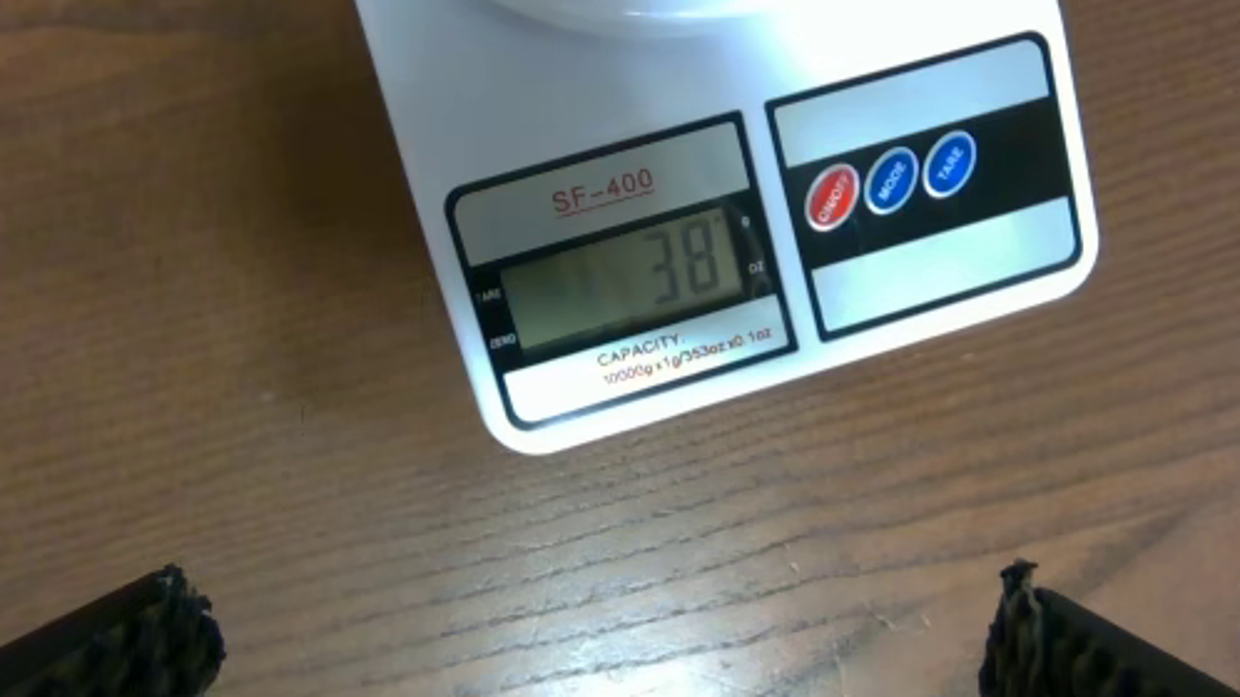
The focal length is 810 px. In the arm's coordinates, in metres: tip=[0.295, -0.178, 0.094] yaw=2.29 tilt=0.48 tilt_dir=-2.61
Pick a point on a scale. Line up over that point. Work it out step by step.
Scale: pixel (740, 135)
Going straight down, the gripper lands at: (561, 495)
Offset right in the picture ≈ 0.037 m
Offset up in the picture ≈ 0.082 m
Picture right, in the arm's axes = (cos(yaw), sin(yaw)) = (cos(2.29), sin(2.29)) = (-0.659, 0.752)
Picture up, in the arm's axes = (-sin(yaw), cos(yaw)) = (-0.752, -0.659)
Move = offset right * picture right + offset up * picture up = 0.037 * (-0.659, 0.752) + 0.082 * (-0.752, -0.659) = (-0.086, -0.026) m
Target = tip + move = (0.295, -0.178) + (-0.086, -0.026) = (0.209, -0.204) m
Distance to move = sqrt((-0.086)^2 + (-0.026)^2) = 0.090 m
Lined up before the move (within 0.02 m)? 0.090 >= 0.02, so no
